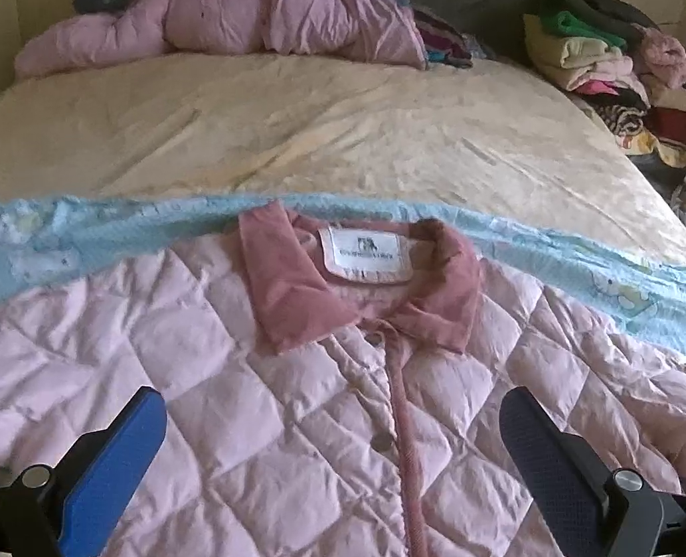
How much farther from the viewer is the surface at (78, 226) than the surface at (54, 326), in mm?

Approx. 140 millimeters.

What distance is the surface at (343, 538) from the camera at, in mm?

Approx. 212 millimeters.

What's farther from the viewpoint: the blue sheet seen at (657, 297) or the surface at (0, 281)?

The blue sheet seen at (657, 297).

Depth to the surface at (498, 54), please. Answer in mm.

Approx. 1543 millimeters.

Between the surface at (291, 445) and the surface at (103, 490), what's closest to the camera?

The surface at (103, 490).

Work out how far the surface at (78, 226) is from the blue sheet seen at (657, 297). Answer in mm.

Approx. 750 millimeters.

